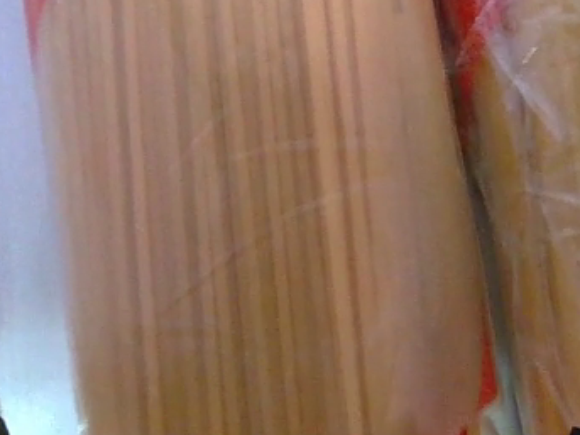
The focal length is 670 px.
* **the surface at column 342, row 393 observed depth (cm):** 10.1
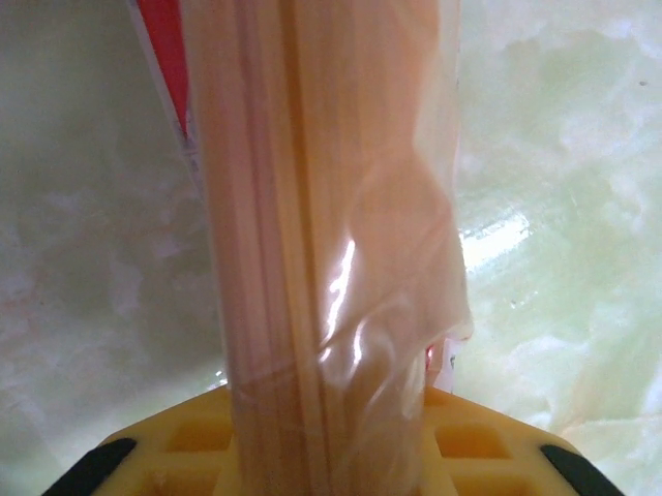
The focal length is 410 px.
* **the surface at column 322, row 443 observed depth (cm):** 6.1
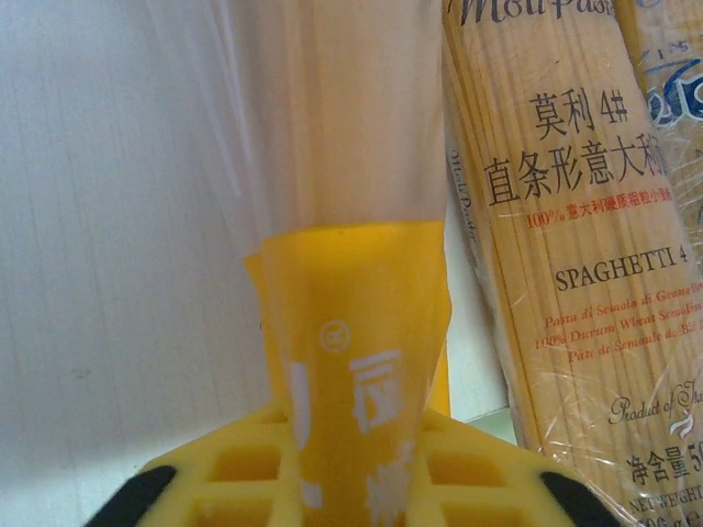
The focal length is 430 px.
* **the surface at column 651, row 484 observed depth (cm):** 11.9
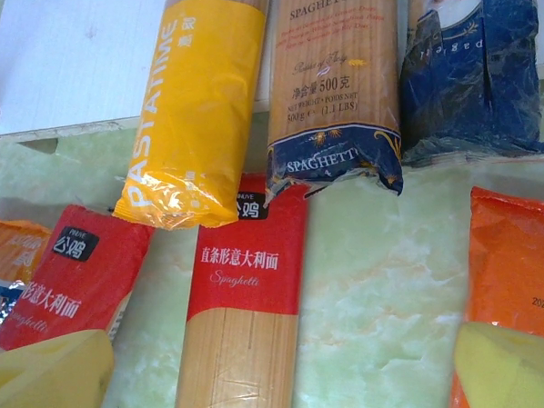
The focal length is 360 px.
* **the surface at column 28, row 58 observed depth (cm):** 33.5
